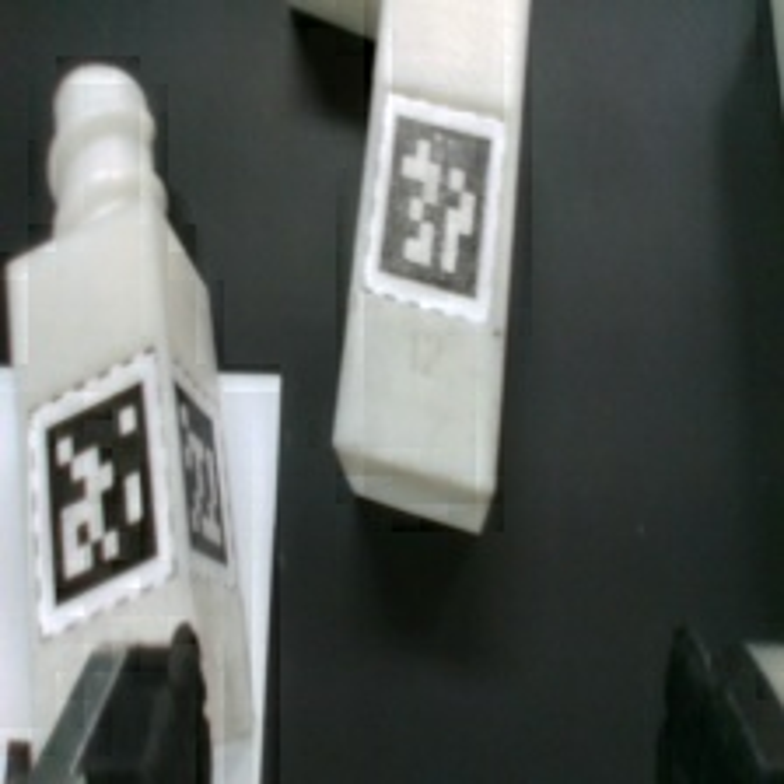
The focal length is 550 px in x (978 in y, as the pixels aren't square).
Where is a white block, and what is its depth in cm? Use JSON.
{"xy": [418, 421], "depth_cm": 10.2}
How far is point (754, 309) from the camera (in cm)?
13.2
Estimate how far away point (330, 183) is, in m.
0.144
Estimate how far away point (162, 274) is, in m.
0.113
